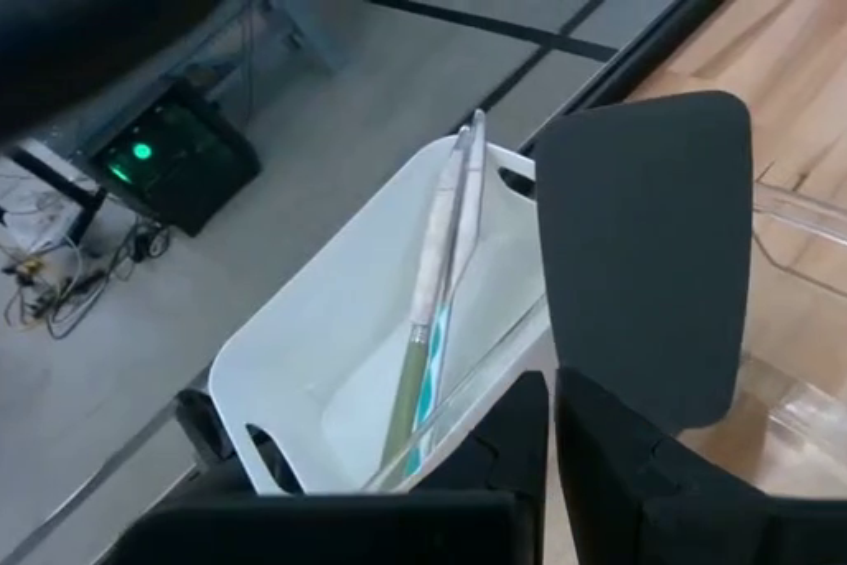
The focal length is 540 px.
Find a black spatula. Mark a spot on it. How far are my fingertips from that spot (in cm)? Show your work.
Where the fingertips would meet: pixel (554, 395), depth ~ 11.0 cm
Black spatula: pixel (645, 172), depth ~ 18.7 cm
Ahead = object depth - fingertip depth = 18.7 - 11.0 = 7.7 cm
Right of the fingertips ~ 3.9 cm
Down from the fingertips ~ -6.5 cm
Total distance = sqrt(ahead**2 + right**2 + down**2) = sqrt(7.7**2 + 3.9**2 + (-6.5)**2) = 10.8 cm
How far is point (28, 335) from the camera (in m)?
2.700
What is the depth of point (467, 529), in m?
0.035
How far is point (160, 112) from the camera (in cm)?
228.3
